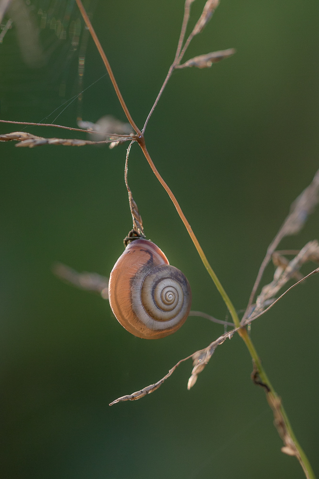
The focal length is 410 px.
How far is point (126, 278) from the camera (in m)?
0.06
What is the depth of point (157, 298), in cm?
5.5
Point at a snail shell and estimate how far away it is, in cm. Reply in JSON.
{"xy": [148, 291], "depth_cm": 5.6}
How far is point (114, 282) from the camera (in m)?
0.06
